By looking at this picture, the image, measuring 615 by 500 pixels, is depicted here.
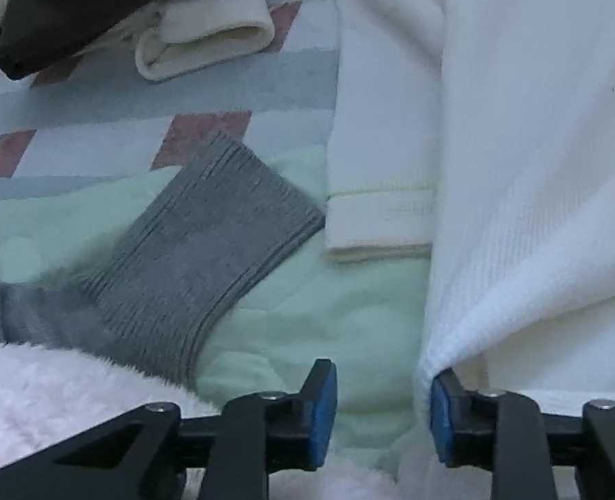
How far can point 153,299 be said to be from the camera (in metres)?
0.28

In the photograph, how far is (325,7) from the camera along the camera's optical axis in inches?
16.23

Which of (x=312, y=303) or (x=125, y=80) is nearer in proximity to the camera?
(x=312, y=303)

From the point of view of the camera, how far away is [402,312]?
0.26 metres

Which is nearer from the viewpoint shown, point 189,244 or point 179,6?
point 189,244

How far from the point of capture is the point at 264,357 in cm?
26.8

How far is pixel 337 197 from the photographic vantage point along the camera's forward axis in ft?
0.96

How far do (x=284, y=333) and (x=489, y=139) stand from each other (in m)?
0.15

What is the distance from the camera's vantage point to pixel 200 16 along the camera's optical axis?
0.38 m

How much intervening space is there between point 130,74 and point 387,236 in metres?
0.32

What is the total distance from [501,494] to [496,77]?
0.28m

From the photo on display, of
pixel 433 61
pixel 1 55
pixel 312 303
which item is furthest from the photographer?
pixel 1 55

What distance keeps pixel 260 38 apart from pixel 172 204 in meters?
0.17

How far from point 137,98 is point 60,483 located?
1.341ft

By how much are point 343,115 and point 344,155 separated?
0.04 meters

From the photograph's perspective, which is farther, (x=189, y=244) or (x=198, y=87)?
(x=198, y=87)

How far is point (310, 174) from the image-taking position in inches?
12.14

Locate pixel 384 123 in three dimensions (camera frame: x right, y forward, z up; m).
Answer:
(0.048, 0.319, 0.082)

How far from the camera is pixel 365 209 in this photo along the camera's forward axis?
0.28 meters

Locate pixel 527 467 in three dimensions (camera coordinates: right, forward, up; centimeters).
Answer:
(3.4, 7.0, -3.5)

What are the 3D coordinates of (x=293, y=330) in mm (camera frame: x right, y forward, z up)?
(-8, 268, -43)

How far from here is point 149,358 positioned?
0.27 m

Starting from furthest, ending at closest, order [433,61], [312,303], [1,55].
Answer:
[1,55] → [433,61] → [312,303]
